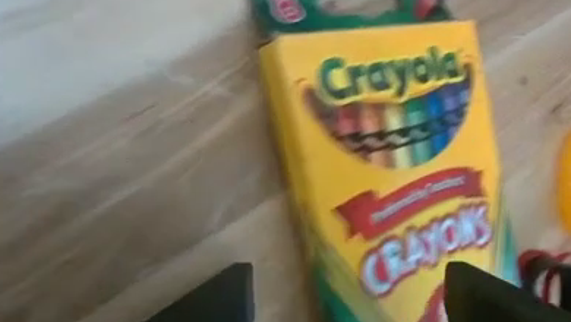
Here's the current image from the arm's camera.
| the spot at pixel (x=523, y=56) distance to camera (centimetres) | 17.6 |
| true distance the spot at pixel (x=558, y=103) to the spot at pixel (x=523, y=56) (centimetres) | 3.1 |
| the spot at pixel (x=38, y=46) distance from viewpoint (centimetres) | 8.8 |
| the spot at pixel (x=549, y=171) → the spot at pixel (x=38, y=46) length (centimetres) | 18.1 |
